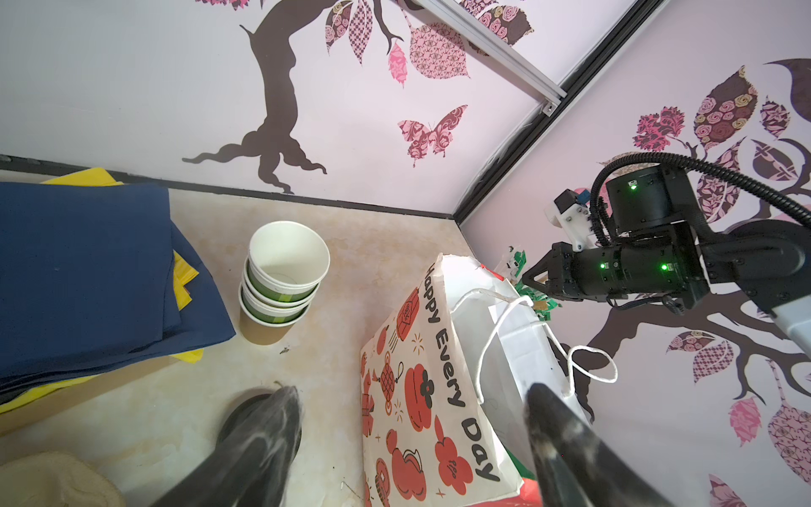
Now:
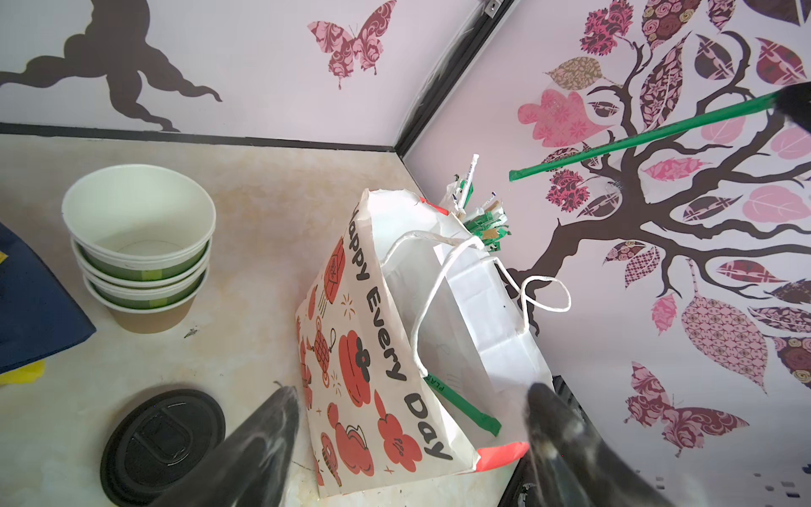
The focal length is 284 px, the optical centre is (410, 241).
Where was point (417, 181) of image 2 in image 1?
[471, 246]
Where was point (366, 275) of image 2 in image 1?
[437, 319]
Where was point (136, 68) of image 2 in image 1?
[279, 151]
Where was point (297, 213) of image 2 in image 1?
[369, 265]
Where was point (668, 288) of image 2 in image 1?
[747, 390]
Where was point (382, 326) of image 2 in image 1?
[447, 360]
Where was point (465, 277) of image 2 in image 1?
[515, 337]
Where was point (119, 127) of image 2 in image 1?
[258, 189]
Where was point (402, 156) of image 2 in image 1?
[459, 223]
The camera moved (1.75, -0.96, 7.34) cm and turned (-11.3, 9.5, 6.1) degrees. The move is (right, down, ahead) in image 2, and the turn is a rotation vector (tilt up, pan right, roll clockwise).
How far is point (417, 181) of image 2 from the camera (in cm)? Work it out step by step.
In image 1: (471, 246)
Lens distortion: small
Without the rotation = (471, 246) rotated by (11.3, -9.5, -6.1) degrees = (421, 186)
Disparity in y = 186 - 181 = 5 px, too small to triangulate
Estimated depth ~ 88.8 cm
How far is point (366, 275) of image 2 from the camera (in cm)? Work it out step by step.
In image 1: (437, 319)
Lens distortion: small
Without the rotation = (437, 319) rotated by (11.3, -9.5, -6.1) degrees = (395, 260)
Disparity in x = 395 - 366 = 29 px
Pixels from centre = 395 - 410 = -15 px
Depth = (focal length * move right - pixels from centre * move ahead) / disparity = (284 * 1.75 - (-15) * 7.34) / 29 = (497 - (-110.1)) / 29 = 607.1 / 29 = 20.9 cm
